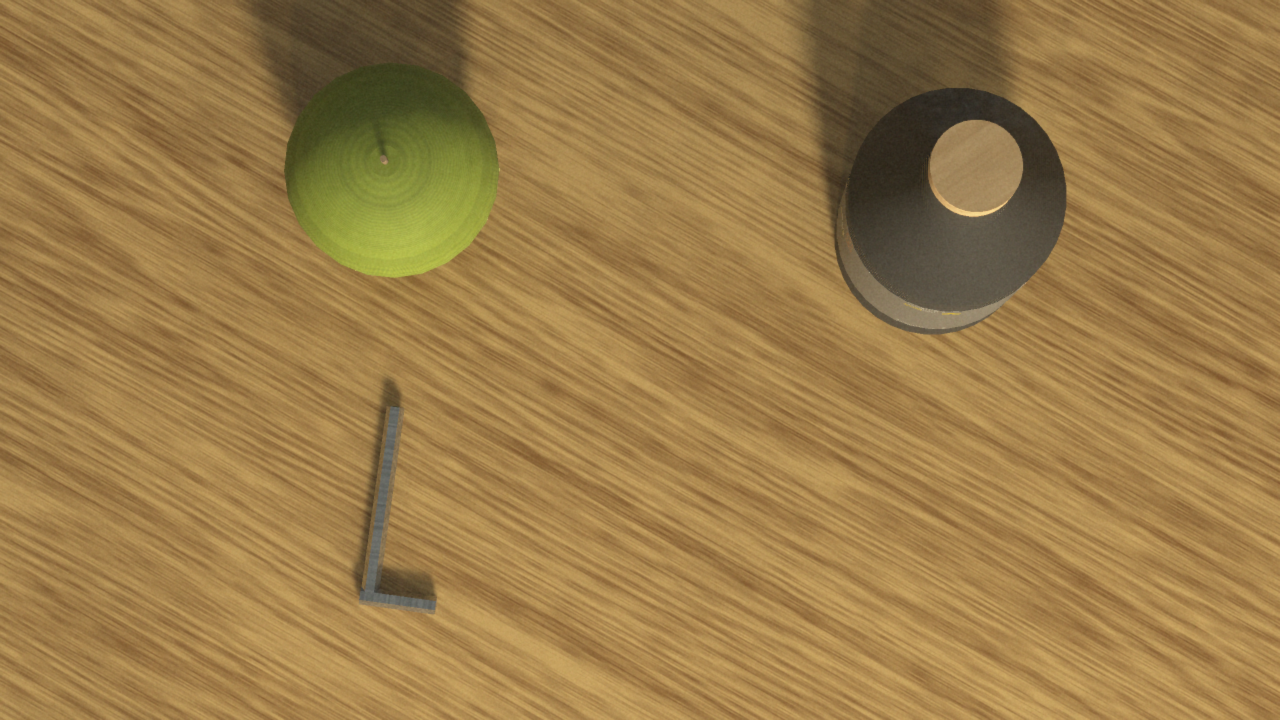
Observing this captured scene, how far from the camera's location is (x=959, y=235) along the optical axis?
5.116ft

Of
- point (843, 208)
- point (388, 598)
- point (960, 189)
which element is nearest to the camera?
point (960, 189)

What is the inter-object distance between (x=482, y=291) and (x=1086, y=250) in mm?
235

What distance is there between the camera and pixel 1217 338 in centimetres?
179.0

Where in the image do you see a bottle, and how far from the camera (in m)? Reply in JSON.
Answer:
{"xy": [948, 210], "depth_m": 1.519}

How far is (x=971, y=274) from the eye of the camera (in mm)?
1586

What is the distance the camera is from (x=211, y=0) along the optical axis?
180.3 cm

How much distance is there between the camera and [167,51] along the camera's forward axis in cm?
180.2

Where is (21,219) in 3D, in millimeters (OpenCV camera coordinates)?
(-241, -55, 1799)

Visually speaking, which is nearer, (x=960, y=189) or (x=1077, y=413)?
(x=960, y=189)

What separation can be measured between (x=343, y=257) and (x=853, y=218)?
233 millimetres

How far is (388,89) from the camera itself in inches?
68.23

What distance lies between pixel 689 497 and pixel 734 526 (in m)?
0.021

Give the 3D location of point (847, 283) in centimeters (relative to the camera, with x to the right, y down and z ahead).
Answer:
(8.0, -3.0, 178.6)

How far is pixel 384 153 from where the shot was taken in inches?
67.84

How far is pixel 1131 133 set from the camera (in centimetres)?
179.4

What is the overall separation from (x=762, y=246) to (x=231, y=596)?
0.809 feet
